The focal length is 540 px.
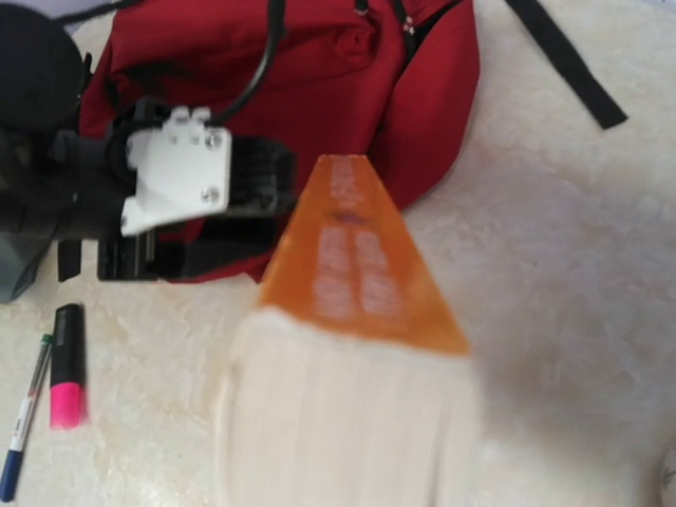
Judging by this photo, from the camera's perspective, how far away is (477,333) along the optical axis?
1.098 ft

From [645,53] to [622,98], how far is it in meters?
0.059

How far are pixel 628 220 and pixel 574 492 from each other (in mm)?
182

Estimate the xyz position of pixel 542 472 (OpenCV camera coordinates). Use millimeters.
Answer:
(120, 126, 285)

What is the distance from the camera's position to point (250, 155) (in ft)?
0.774

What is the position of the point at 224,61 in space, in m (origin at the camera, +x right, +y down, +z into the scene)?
(-0.093, -0.164, 0.441)

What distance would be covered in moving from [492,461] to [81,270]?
0.373m

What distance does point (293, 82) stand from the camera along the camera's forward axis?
0.447 m

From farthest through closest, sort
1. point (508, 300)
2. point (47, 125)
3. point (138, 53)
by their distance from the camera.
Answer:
point (138, 53), point (508, 300), point (47, 125)

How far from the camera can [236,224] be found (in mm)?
318

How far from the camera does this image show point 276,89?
1.472 feet

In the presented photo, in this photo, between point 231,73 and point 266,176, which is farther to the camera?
point 231,73

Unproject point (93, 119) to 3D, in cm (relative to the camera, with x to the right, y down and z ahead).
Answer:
(-20.1, -11.2, 42.2)

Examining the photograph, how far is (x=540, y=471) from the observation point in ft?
0.937

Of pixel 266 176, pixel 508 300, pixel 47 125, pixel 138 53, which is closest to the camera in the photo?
pixel 47 125

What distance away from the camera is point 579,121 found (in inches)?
15.11

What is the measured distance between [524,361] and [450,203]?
127 mm

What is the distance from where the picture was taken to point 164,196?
0.256 meters

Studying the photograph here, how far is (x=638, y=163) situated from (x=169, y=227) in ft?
1.050

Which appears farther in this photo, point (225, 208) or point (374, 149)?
point (374, 149)

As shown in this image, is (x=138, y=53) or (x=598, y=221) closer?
(x=598, y=221)

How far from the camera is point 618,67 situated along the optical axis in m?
0.397

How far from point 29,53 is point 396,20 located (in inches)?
12.83
